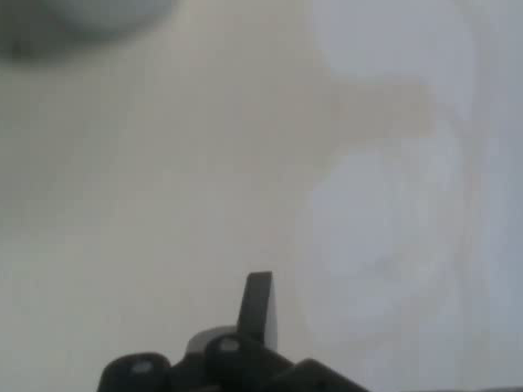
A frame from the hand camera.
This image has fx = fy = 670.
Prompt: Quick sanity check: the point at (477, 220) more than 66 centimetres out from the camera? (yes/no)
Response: No.

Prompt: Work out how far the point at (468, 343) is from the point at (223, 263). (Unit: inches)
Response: ~5.6 inches.

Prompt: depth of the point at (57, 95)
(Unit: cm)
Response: ~40.3 centimetres.

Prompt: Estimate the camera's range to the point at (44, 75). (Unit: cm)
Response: ~40.6 centimetres.

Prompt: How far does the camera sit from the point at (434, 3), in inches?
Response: ~16.5 inches.

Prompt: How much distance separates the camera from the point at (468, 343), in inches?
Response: ~14.4 inches.

